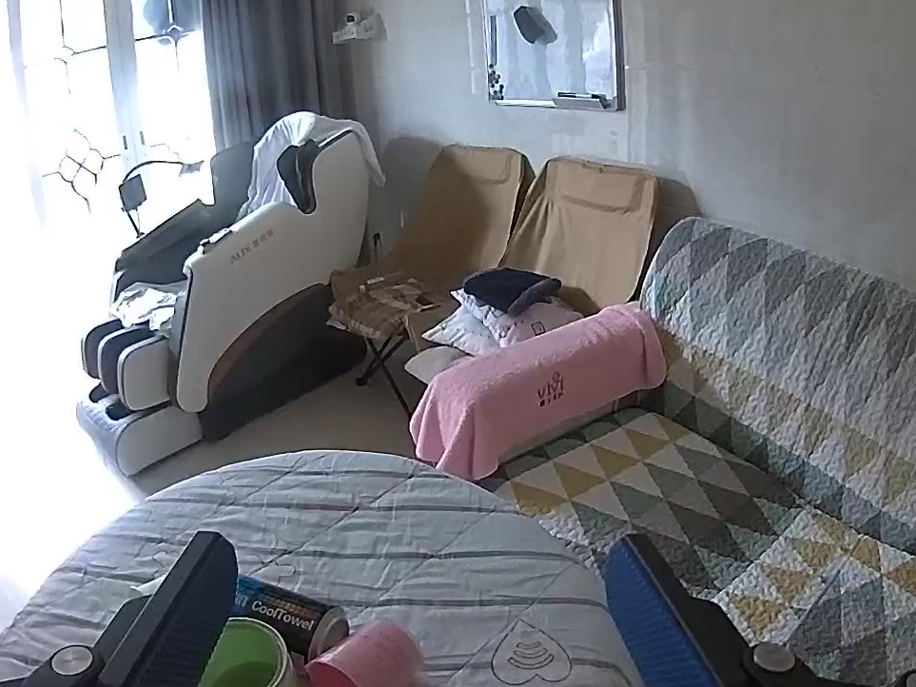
Which object has the greater depth, the pink towel @ column 495, row 402 or the pink cup @ column 368, row 672?
A: the pink cup B: the pink towel
Answer: B
I'm about to grab the pink towel @ column 495, row 402. How wide is it?
A: 193mm B: 124mm C: 80mm D: 51mm
Answer: A
So how far is the can @ column 310, row 625 from the pink cup @ column 368, row 672?
A: 62mm B: 115mm
Answer: A
Estimate how far from the lens the can @ column 310, row 625 is.
A: 410mm B: 235mm
Answer: A
